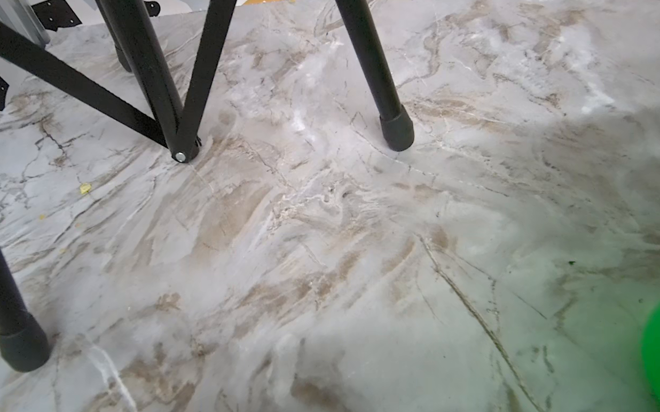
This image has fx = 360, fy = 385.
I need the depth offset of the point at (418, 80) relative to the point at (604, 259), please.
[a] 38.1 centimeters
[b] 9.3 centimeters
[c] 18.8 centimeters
[b]
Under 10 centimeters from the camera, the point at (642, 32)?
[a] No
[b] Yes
[a]
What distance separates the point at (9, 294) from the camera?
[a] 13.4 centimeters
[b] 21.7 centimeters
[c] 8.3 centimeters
[a]
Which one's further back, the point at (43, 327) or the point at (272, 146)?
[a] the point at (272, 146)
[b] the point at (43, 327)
[a]
